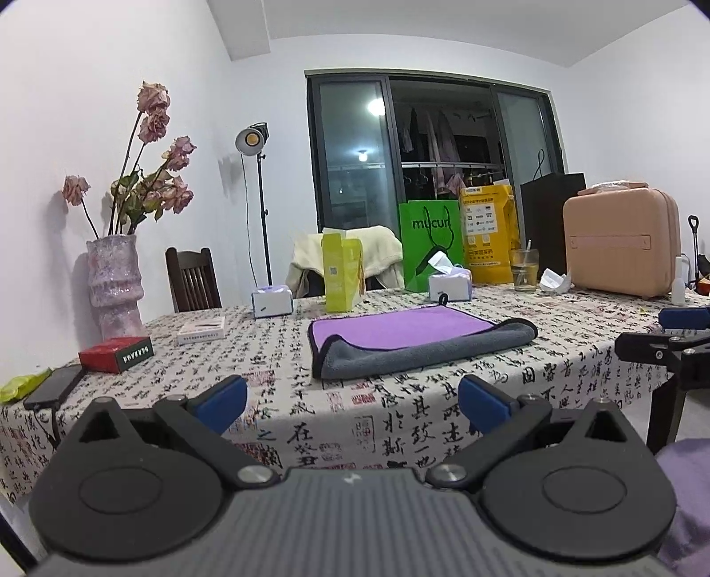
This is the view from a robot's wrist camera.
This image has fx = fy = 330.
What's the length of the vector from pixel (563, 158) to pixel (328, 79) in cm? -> About 230.4 cm.
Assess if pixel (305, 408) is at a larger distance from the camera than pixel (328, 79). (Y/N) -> N.
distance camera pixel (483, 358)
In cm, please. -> About 38.5 cm.
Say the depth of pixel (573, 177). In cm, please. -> About 78.0 cm.
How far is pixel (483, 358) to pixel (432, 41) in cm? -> About 306.7 cm.
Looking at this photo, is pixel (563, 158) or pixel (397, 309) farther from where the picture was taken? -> Pixel (563, 158).
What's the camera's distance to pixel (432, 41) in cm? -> About 225.9 cm.
